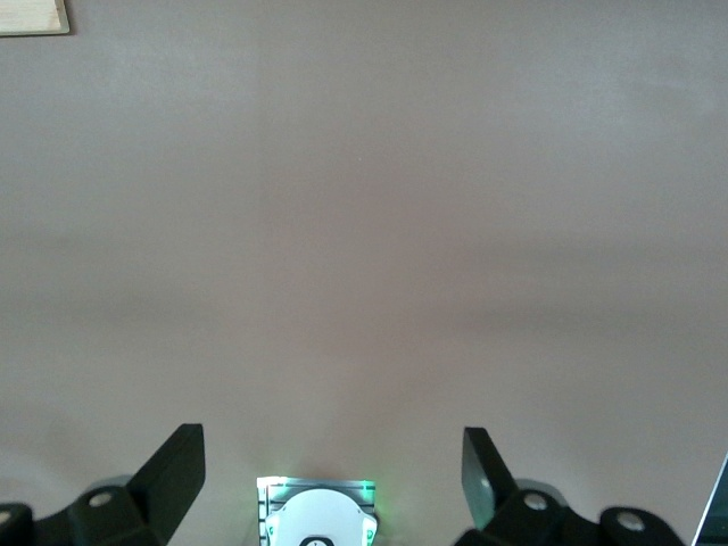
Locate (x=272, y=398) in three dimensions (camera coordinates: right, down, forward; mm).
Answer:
(-147, 193, 684)

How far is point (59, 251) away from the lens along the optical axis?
60.7cm

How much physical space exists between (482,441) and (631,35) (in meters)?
0.598

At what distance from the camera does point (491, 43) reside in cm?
53.1

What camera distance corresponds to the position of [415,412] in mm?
695

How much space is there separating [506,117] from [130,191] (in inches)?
19.76

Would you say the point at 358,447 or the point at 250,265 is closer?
the point at 250,265

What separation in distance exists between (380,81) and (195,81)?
230 mm

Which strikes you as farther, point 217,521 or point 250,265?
point 217,521

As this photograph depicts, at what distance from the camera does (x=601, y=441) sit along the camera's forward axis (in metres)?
0.717

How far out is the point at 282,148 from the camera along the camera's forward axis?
0.568 metres

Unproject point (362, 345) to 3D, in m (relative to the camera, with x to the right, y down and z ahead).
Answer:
(-0.007, 0.105, 0.657)

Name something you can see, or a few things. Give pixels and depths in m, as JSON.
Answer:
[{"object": "bare table", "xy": [364, 228], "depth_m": 0.602}]

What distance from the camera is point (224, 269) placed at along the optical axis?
618 mm

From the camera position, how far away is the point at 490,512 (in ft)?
0.378

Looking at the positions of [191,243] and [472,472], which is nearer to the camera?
[472,472]

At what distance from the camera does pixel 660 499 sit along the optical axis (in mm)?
757

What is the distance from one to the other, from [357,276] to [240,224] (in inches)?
6.93
